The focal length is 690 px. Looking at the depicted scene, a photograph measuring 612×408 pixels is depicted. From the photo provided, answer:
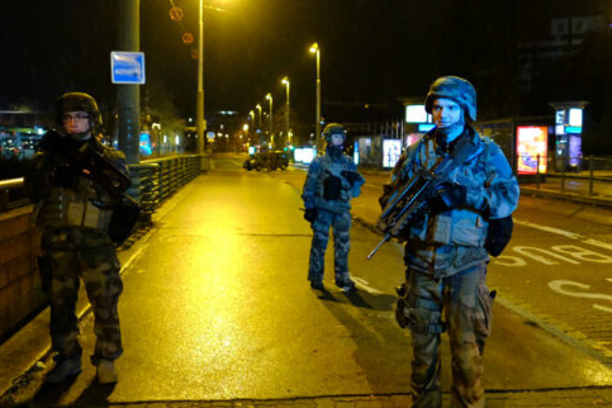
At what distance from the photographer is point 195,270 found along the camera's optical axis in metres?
8.80

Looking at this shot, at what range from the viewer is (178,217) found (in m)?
14.8

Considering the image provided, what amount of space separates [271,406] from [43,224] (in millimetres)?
1849

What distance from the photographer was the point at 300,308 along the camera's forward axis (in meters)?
6.79

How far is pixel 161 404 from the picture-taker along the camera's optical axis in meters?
4.31

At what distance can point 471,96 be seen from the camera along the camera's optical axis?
3.63 metres

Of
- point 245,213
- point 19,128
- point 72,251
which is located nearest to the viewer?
point 72,251

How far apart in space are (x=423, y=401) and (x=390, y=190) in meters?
1.15

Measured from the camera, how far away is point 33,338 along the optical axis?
5545 millimetres

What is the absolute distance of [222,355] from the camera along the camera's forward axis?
17.4 ft

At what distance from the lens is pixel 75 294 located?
15.4 ft

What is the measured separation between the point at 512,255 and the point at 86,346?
22.0 feet

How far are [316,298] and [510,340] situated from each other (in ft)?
7.42

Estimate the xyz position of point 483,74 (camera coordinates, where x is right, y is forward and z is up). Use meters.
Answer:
(16.85, 64.68, 12.35)

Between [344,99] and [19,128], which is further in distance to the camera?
[344,99]

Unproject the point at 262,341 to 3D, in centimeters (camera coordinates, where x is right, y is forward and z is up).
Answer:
(-35, 565, -112)

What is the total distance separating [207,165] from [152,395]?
135 ft

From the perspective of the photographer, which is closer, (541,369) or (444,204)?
(444,204)

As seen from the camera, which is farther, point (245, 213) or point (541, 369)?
point (245, 213)

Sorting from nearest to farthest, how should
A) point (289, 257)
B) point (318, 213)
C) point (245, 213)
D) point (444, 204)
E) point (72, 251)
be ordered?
1. point (444, 204)
2. point (72, 251)
3. point (318, 213)
4. point (289, 257)
5. point (245, 213)

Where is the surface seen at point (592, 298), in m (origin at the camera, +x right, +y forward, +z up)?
(3.10, 7.29, -1.02)

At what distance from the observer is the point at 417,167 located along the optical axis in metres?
3.67

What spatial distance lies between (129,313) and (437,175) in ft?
13.2
